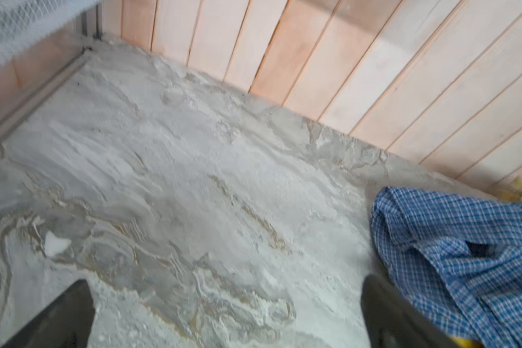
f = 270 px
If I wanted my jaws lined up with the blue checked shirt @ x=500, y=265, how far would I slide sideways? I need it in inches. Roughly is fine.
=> 11 inches right.
